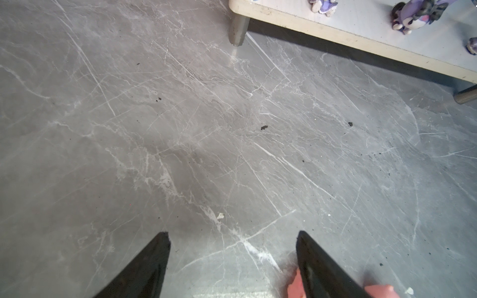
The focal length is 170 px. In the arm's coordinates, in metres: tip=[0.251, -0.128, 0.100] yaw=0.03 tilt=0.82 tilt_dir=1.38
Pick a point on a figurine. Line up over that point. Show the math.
Figurine: at (415, 14)
Going straight down, the gripper lands at: (211, 225)
Gap right in the picture ~ 0.234 m
Gap up in the picture ~ 0.227 m
Picture right, in the arm's axes = (cos(yaw), sin(yaw)) = (cos(0.03), sin(0.03)) = (1.000, 0.030)
Picture up, in the arm's axes = (-sin(yaw), cos(yaw)) = (-0.030, 1.000)
Move = gap right * picture right + gap up * picture up = 0.234 * (1.000, 0.030) + 0.227 * (-0.030, 1.000) = (0.227, 0.234) m
New position = tip + move = (0.251, -0.128) + (0.227, 0.234) = (0.478, 0.106) m
Distance to move = sqrt(0.227**2 + 0.234**2) = 0.326 m
Lined up already (within 0.02 m)? 0.326 >= 0.02, so no
